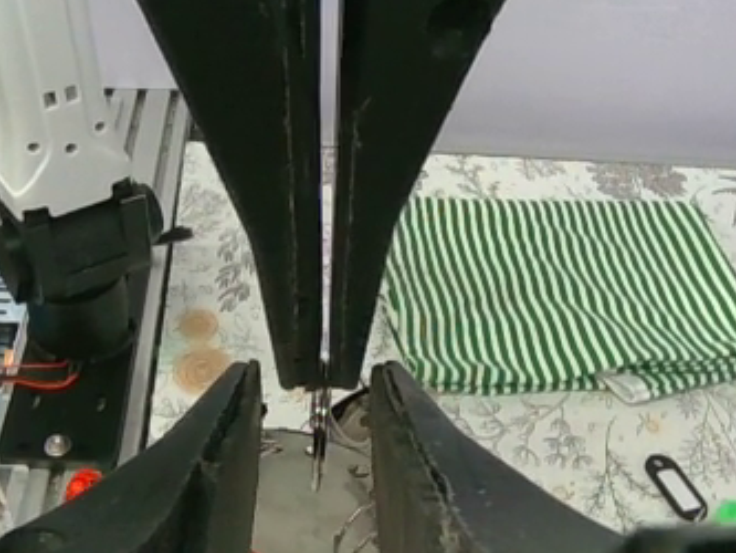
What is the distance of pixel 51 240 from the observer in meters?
0.45

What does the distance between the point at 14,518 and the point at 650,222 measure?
523 millimetres

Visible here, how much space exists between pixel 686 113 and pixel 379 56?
2.636 feet

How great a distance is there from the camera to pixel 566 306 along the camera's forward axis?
63.2 cm

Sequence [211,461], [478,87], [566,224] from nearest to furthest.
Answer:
[211,461]
[566,224]
[478,87]

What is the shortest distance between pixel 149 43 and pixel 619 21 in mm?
414

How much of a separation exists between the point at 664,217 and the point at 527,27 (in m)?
0.20

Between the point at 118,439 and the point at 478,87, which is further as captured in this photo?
the point at 478,87

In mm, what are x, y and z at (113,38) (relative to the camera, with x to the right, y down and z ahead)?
(-223, -209, 746)

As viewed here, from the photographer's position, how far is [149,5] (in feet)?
0.31

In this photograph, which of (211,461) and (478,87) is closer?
(211,461)

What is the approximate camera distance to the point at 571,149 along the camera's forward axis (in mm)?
858

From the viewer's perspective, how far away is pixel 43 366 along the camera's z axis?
1.768ft

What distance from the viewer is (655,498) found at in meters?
0.54

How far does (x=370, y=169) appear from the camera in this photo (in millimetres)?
119

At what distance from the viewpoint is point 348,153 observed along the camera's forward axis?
0.12 meters

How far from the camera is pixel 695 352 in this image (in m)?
0.60

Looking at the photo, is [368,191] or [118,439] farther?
[118,439]

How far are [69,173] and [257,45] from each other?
362 millimetres

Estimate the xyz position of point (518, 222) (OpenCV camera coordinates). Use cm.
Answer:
(11.9, -4.3, 70.0)

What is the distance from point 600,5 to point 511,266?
26.2 centimetres

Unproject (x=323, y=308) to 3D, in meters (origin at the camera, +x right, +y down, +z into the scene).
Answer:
(-0.007, 0.005, 0.144)

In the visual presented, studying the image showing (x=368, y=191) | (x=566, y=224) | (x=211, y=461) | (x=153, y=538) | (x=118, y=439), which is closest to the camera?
(x=153, y=538)
